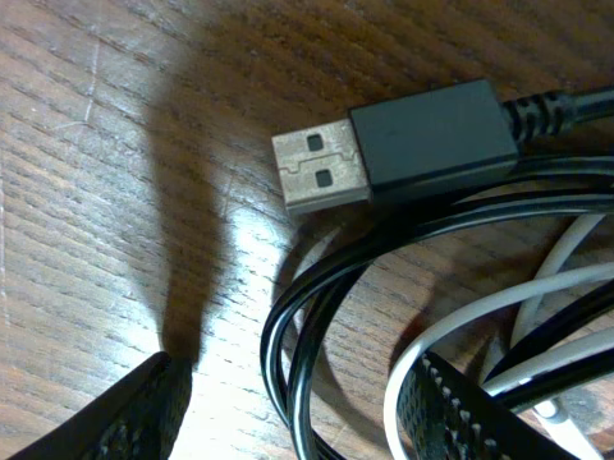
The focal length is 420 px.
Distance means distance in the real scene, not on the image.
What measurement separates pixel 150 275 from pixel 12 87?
0.133ft

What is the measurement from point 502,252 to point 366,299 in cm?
2.8

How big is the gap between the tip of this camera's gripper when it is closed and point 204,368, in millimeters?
21

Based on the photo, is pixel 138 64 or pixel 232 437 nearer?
pixel 138 64

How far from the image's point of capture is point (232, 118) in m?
0.068

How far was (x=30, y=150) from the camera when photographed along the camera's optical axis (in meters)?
0.070

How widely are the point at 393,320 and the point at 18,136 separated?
8.0 centimetres

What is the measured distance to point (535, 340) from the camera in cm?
8.7

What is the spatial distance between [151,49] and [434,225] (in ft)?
0.178

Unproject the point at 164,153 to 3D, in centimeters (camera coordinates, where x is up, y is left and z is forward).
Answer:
(1.3, 2.5, 7.1)

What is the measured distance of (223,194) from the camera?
0.075 m

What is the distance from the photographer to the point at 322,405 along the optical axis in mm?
104

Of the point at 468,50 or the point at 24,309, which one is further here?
the point at 24,309

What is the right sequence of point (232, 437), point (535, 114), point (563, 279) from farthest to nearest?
point (232, 437)
point (563, 279)
point (535, 114)

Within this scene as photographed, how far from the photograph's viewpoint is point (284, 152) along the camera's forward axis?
0.198 ft

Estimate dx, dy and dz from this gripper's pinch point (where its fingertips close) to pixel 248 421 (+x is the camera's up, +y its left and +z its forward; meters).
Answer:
(-0.016, 0.011, 0.012)

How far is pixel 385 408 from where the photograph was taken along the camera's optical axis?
10.1 centimetres

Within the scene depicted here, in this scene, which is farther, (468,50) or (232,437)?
(232,437)

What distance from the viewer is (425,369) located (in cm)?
8.6

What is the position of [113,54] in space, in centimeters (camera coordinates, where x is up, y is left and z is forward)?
(2.7, 3.0, 6.3)

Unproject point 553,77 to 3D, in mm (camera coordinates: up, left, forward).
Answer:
(24, -39, 66)

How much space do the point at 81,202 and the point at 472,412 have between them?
78mm

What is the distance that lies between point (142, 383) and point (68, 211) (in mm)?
35

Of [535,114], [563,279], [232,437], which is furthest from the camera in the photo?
[232,437]

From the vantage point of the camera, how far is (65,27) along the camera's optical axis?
6.1 cm

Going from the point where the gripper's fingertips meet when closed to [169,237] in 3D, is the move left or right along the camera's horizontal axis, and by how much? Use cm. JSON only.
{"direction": "left", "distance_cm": 2.3}

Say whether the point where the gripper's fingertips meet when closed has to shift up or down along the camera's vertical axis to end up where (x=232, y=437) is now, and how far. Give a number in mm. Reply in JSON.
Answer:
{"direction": "down", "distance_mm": 22}
